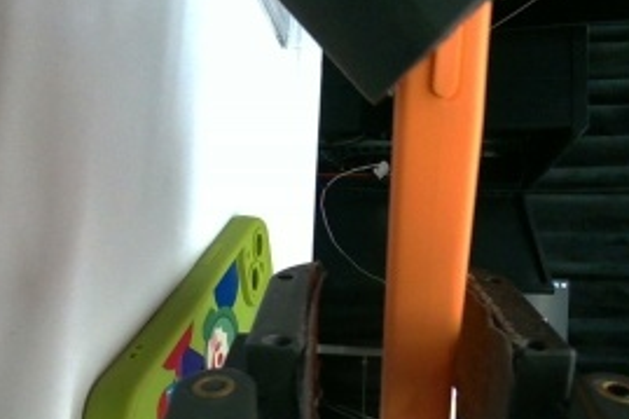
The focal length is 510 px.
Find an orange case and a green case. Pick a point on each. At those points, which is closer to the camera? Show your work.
Orange case: pixel (443, 87), depth ≈ 8.2 cm
Green case: pixel (181, 342), depth ≈ 18.2 cm
Depths: 8.2 < 18.2
Closer: orange case
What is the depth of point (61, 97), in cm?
13.5
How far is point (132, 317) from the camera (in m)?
0.170
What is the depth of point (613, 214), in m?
1.691
